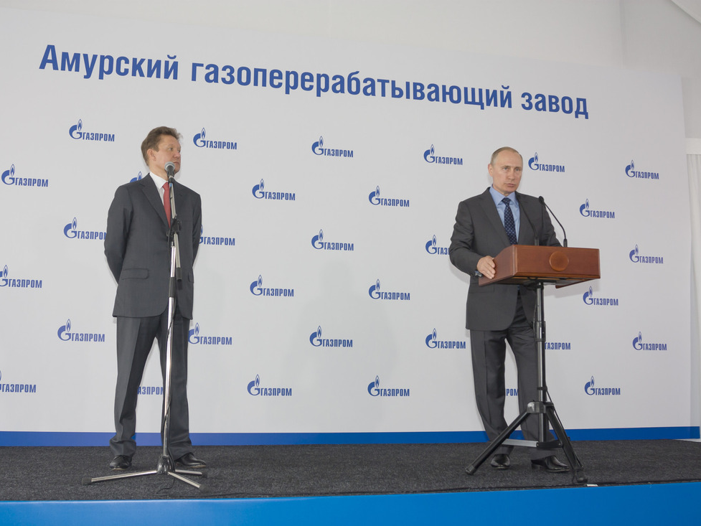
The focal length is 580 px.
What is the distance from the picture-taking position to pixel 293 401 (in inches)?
173

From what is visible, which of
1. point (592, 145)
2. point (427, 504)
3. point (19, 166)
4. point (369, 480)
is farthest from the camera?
point (592, 145)

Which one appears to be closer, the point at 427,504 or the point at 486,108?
the point at 427,504

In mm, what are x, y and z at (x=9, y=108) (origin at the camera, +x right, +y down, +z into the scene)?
(-2577, -1166, 4399)

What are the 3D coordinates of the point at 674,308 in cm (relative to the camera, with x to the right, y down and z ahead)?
(281, 39, 507)

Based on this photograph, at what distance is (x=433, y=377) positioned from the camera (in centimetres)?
461

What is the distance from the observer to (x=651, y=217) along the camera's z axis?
5.14 m

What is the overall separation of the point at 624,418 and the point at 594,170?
6.92ft

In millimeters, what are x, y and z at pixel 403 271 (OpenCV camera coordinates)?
(425, 69, 4678)

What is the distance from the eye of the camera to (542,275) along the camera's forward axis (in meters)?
2.45

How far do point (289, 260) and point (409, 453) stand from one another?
66.2 inches

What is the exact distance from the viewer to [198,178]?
452 centimetres

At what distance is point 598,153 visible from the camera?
203 inches

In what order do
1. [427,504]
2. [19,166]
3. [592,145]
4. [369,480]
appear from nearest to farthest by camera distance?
[427,504] < [369,480] < [19,166] < [592,145]

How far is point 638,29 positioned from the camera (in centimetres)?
565

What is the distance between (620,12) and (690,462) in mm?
4273

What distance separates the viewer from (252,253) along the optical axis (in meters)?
4.50

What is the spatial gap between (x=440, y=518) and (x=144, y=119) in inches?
144

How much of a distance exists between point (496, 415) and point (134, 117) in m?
3.45

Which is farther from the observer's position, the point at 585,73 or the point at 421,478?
the point at 585,73

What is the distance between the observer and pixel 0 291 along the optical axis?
4188 millimetres

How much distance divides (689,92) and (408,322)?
360cm
